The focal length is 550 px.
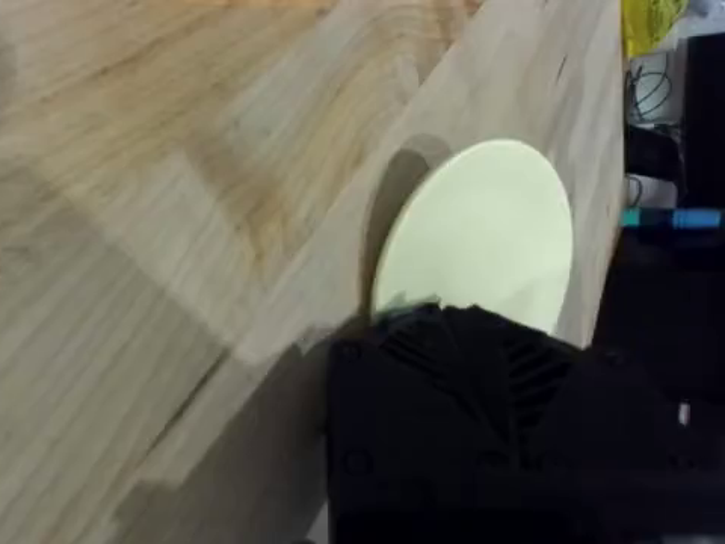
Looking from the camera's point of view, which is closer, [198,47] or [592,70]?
[198,47]

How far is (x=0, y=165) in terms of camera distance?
8.3 centimetres

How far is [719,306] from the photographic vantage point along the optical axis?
193.8cm

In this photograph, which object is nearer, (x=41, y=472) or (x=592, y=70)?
(x=41, y=472)

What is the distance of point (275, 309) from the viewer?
14.7cm

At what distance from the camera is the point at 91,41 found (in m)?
0.10

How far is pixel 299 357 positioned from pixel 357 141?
7.2 cm

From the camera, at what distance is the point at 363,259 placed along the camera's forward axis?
18.7 cm

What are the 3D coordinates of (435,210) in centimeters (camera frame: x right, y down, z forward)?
(2.6, -2.2, 20.1)

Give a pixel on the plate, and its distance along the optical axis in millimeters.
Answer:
(482, 234), 214 millimeters

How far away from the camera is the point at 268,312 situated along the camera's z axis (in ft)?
0.47

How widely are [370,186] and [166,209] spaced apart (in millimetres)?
89

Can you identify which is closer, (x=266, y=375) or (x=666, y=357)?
(x=266, y=375)

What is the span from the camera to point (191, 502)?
0.12 m

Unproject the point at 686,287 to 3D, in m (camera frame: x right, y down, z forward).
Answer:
(1.090, 0.055, 1.974)

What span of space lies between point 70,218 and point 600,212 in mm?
657

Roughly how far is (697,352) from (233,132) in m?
2.20

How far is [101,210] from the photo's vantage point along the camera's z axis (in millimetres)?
99
